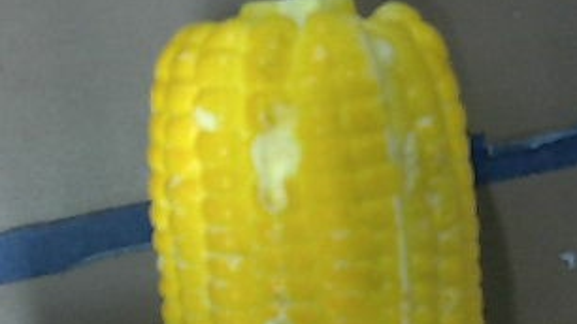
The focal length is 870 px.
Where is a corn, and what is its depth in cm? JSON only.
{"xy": [317, 232], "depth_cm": 12.0}
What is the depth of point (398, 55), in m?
0.126
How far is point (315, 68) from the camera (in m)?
0.121
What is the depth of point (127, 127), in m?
0.167
